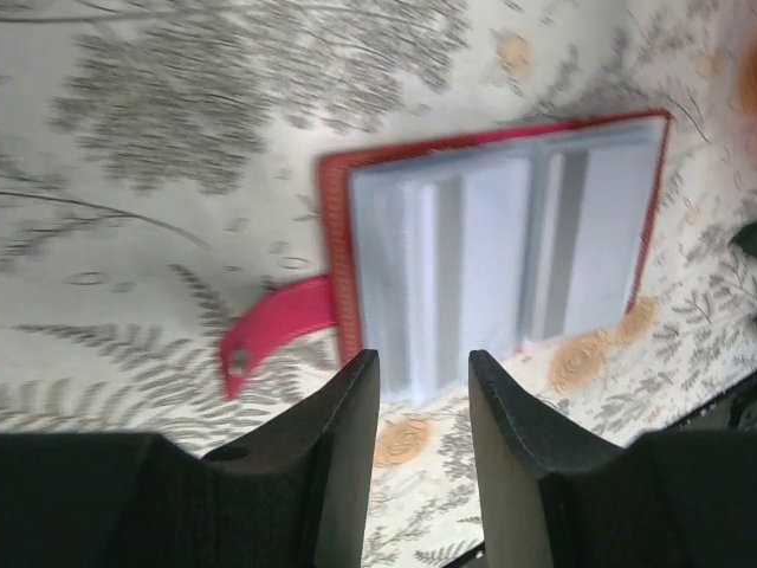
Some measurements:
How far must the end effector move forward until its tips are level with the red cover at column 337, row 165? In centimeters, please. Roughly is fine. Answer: 5 centimeters
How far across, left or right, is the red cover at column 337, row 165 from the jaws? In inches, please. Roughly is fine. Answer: Left by 1 inch
